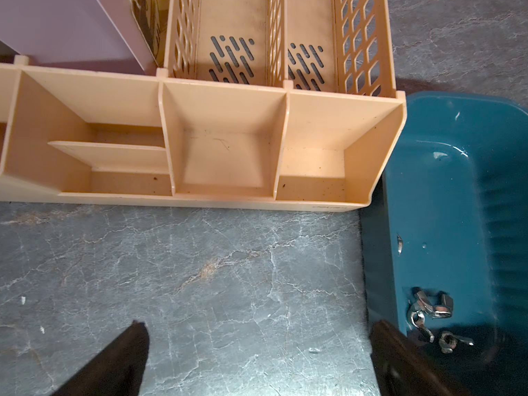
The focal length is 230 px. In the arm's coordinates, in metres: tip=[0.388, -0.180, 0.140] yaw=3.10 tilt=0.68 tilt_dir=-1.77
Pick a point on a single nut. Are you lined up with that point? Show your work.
Single nut: pixel (446, 342)
Going straight down, the gripper lands at: (242, 286)
Gap right in the picture ≈ 0.202 m
Gap up in the picture ≈ -0.054 m
Picture right, in the arm's axes = (cos(yaw), sin(yaw)) = (cos(3.10), sin(3.10)) = (-0.999, 0.042)
Picture up, in the arm's axes = (-sin(yaw), cos(yaw)) = (-0.042, -0.999)
Move = gap right × picture right + gap up × picture up = 0.202 × (-0.999, 0.042) + (-0.054) × (-0.042, -0.999) = (-0.200, 0.062) m
Target = tip + move = (0.388, -0.180) + (-0.200, 0.062) = (0.188, -0.118) m
Length of the move = √((-0.200)² + 0.062²) = 0.209 m
Lined up (within 0.02 m)? 0.209 ≥ 0.02, so no
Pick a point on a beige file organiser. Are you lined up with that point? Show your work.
Beige file organiser: pixel (224, 139)
Going straight down, the gripper lands at: (242, 286)
Gap right in the picture ≈ -0.020 m
Gap up in the picture ≈ 0.121 m
Picture right, in the arm's axes = (cos(yaw), sin(yaw)) = (cos(3.10), sin(3.10)) = (-0.999, 0.042)
Picture up, in the arm's axes = (-sin(yaw), cos(yaw)) = (-0.042, -0.999)
Move = gap right × picture right + gap up × picture up = -0.020 × (-0.999, 0.042) + 0.121 × (-0.042, -0.999) = (0.015, -0.122) m
Target = tip + move = (0.388, -0.180) + (0.015, -0.122) = (0.403, -0.302) m
Length of the move = √(0.015² + (-0.122)²) = 0.123 m
Lined up (within 0.02 m)? 0.123 ≥ 0.02, so no
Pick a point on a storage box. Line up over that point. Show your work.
Storage box: pixel (468, 210)
Going straight down, the gripper lands at: (242, 286)
Gap right in the picture ≈ 0.252 m
Gap up in the picture ≈ 0.072 m
Picture right, in the arm's axes = (cos(yaw), sin(yaw)) = (cos(3.10), sin(3.10)) = (-0.999, 0.042)
Picture up, in the arm's axes = (-sin(yaw), cos(yaw)) = (-0.042, -0.999)
Move = gap right × picture right + gap up × picture up = 0.252 × (-0.999, 0.042) + 0.072 × (-0.042, -0.999) = (-0.255, -0.061) m
Target = tip + move = (0.388, -0.180) + (-0.255, -0.061) = (0.133, -0.241) m
Length of the move = √((-0.255)² + (-0.061)²) = 0.262 m
Lined up to begin with (within 0.02 m)? 0.262 ≥ 0.02, so no
